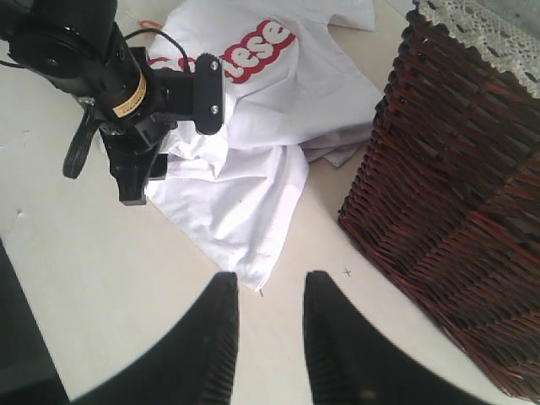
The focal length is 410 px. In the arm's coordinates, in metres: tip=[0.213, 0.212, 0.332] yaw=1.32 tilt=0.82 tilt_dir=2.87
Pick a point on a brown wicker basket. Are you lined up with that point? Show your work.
Brown wicker basket: pixel (441, 210)
Going straight down, the gripper lands at: (255, 369)
Gap right in the image: about 0.149 m
Gap up in the image: about 0.112 m
Image right, in the arm's axes = (cos(yaw), sin(yaw)) = (cos(1.32), sin(1.32)) = (0.248, 0.969)
Image up, in the arm's axes = (-sin(yaw), cos(yaw)) = (-0.969, 0.248)
Move = gap right * image right + gap up * image up = 0.149 * (0.248, 0.969) + 0.112 * (-0.969, 0.248) = (-0.072, 0.172) m
New position = tip + move = (0.213, 0.212) + (-0.072, 0.172) = (0.141, 0.384) m
Distance to move = sqrt((-0.072)^2 + 0.172^2) = 0.186 m
Lined up (within 0.02 m)? 0.186 >= 0.02, so no
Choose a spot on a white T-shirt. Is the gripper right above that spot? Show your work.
White T-shirt: pixel (231, 187)
Going straight down, the gripper lands at: (255, 369)
Gap right in the image: about -0.035 m
Gap up in the image: about 0.211 m
Image right, in the arm's axes = (cos(yaw), sin(yaw)) = (cos(1.32), sin(1.32)) = (0.248, 0.969)
Image up, in the arm's axes = (-sin(yaw), cos(yaw)) = (-0.969, 0.248)
Move = gap right * image right + gap up * image up = -0.035 * (0.248, 0.969) + 0.211 * (-0.969, 0.248) = (-0.213, 0.018) m
New position = tip + move = (0.213, 0.212) + (-0.213, 0.018) = (0.000, 0.230) m
Distance to move = sqrt((-0.213)^2 + 0.018^2) = 0.214 m
Lined up (within 0.02 m)? 0.214 >= 0.02, so no
